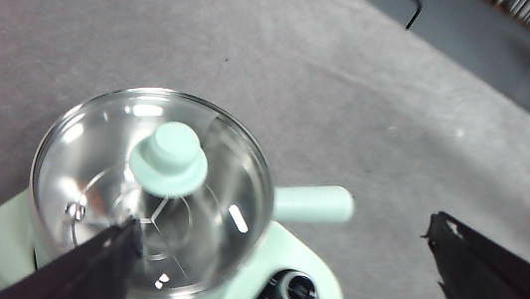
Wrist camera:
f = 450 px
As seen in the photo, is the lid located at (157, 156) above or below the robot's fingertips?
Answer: Above.
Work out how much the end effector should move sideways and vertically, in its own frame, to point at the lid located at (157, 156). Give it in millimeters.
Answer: 78 mm left and 45 mm down.
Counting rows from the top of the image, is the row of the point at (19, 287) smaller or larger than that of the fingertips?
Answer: Larger.
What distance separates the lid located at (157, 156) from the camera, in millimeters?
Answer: 272 mm.
